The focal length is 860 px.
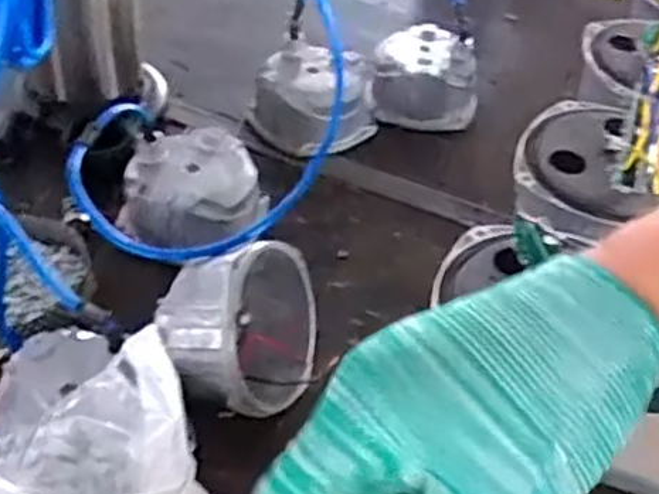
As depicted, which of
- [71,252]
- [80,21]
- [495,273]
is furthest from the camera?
[80,21]

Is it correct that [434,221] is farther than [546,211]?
Yes

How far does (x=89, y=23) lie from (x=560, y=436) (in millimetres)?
783

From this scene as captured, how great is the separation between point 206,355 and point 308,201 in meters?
0.311

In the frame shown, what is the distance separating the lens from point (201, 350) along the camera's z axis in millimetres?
630

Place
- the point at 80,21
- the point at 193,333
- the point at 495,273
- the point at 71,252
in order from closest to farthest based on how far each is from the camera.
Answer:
the point at 495,273 < the point at 193,333 < the point at 71,252 < the point at 80,21

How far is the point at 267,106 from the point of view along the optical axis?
969mm

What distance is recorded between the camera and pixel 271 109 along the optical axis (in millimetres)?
966

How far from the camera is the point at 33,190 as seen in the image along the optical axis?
3.177 ft

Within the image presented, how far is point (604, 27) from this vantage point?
735 millimetres

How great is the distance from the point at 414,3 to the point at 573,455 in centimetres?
110.0

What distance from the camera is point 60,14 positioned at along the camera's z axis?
2.902 ft

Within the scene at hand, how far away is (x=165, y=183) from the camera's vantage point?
81.7 cm

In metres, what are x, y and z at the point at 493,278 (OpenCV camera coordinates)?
(0.098, 0.018, 0.501)

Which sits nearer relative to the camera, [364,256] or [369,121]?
[364,256]

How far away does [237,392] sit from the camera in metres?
0.628

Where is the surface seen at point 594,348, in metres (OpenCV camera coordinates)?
(0.079, 0.030, 0.247)

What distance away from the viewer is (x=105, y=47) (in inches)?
36.59

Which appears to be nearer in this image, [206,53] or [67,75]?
[67,75]

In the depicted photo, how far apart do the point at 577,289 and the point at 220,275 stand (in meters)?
0.412

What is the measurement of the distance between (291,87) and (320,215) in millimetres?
156

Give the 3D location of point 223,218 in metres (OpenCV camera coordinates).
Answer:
(-0.098, -0.026, 0.819)

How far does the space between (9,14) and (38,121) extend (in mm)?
461
